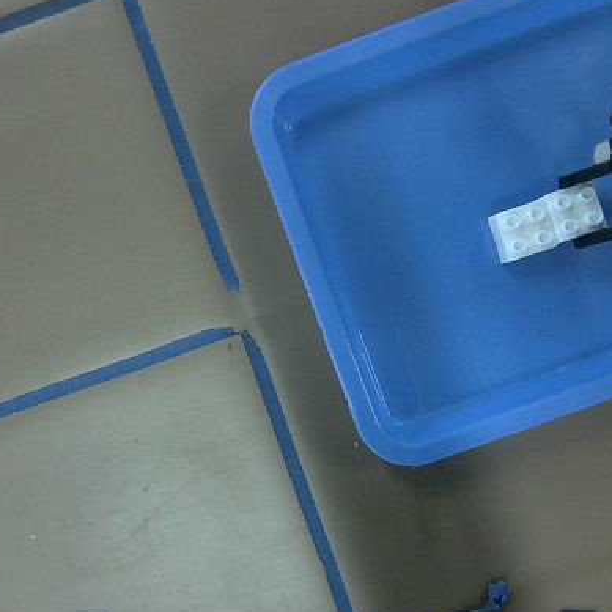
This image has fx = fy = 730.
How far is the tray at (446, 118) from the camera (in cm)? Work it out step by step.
Actual size ≈ 26.4 cm
Edge pixels: (440, 9), (586, 406)
Size in the image = √((586 - 440)² + (406 - 9)²) = 423 px
Depth = focal length × actual size / size in the image = 730 × 26.4 / 423 = 45.6 cm
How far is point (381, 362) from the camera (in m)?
0.49
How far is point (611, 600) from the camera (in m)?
0.50
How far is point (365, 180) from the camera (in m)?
0.49
